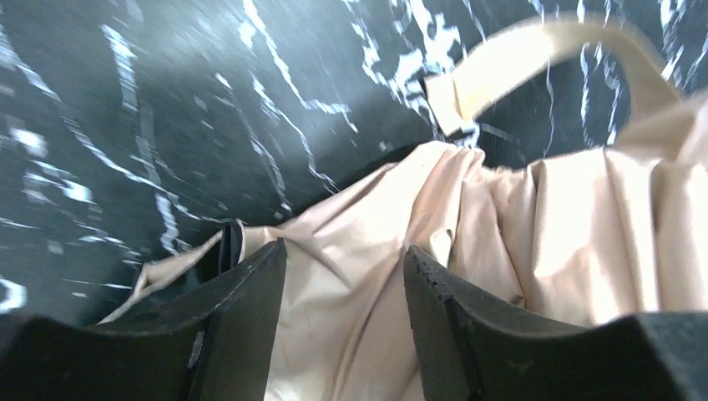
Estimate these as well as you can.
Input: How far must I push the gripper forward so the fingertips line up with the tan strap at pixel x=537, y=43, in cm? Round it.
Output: 10 centimeters
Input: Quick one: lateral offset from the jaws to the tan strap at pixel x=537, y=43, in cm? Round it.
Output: Right 10 centimeters
